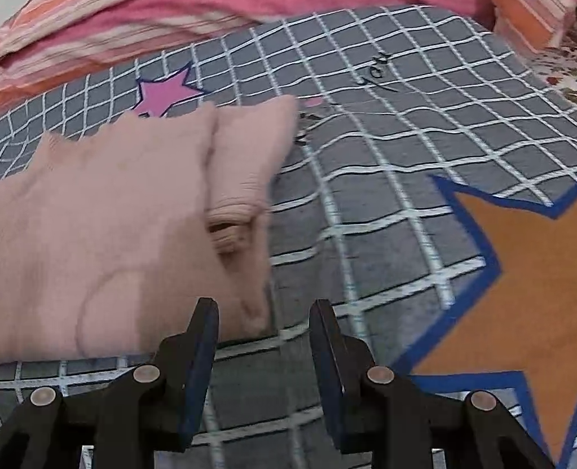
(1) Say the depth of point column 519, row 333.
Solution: ~132 mm
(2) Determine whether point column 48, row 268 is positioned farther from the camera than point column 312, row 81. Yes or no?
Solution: no
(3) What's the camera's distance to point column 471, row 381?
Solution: ~130 mm
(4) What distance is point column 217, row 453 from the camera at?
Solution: ~131 mm
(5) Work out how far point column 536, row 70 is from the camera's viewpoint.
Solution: ~313 mm
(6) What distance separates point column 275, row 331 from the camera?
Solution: ~152 mm
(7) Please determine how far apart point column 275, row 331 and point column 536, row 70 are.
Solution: ~428 mm
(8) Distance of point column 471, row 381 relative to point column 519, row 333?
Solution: ~32 mm
